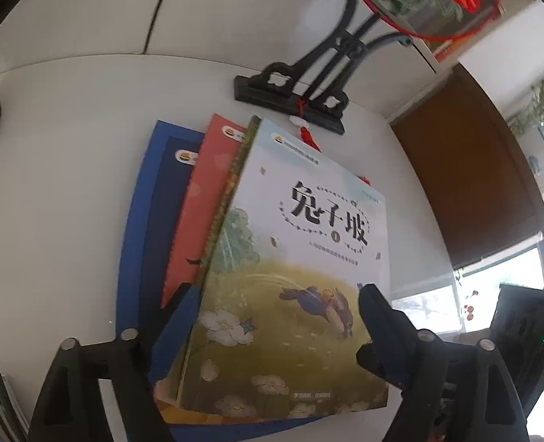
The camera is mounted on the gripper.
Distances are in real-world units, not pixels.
The spot at [102, 172] and the spot at [258, 279] are 5 inches apart.
The spot at [227, 88] and the spot at [397, 225] are 11 inches apart.
The spot at [340, 408] and the spot at [425, 80] are 21 inches apart.
The range from the camera to the spot at [323, 222] is 7 inches.
